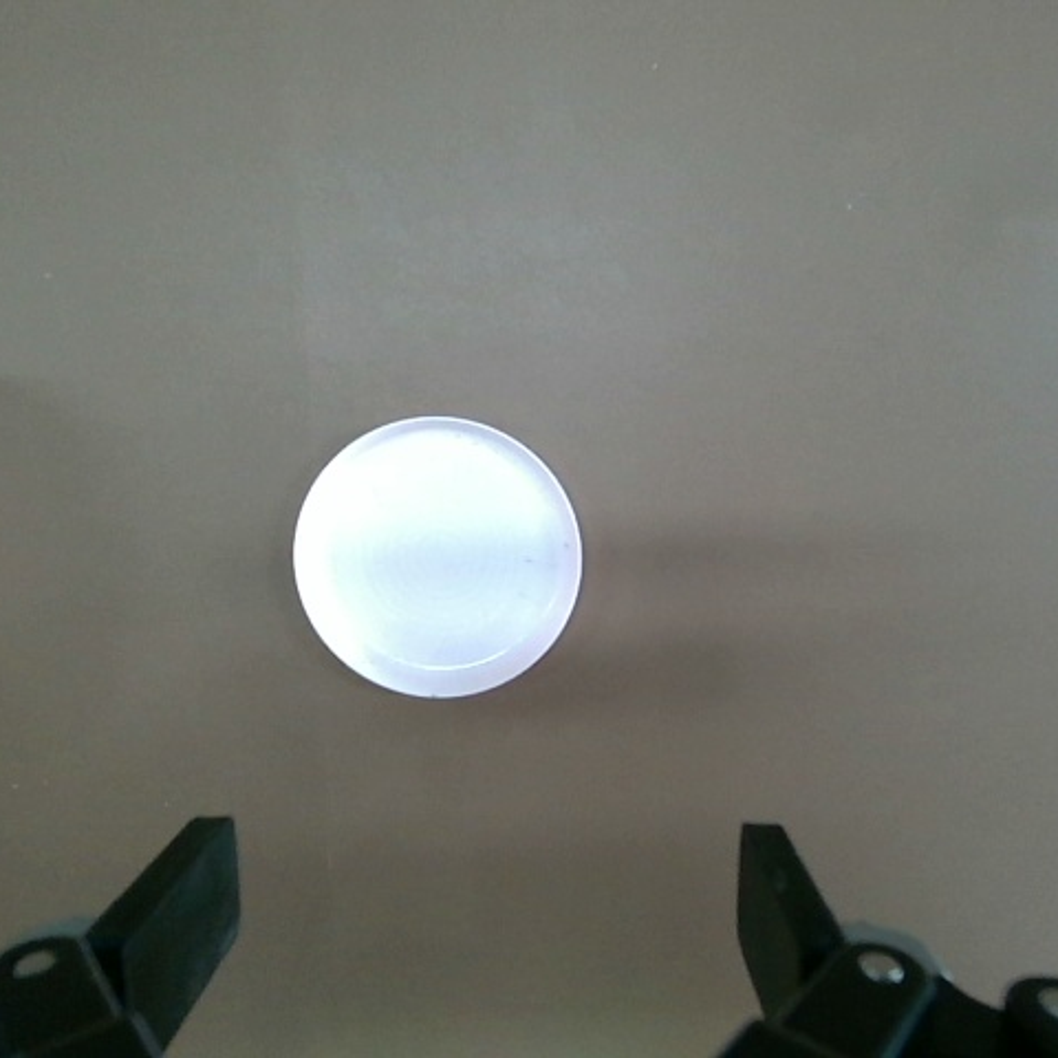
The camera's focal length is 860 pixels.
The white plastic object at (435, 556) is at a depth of 56.6 centimeters.
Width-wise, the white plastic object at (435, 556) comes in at 18.6 centimeters.
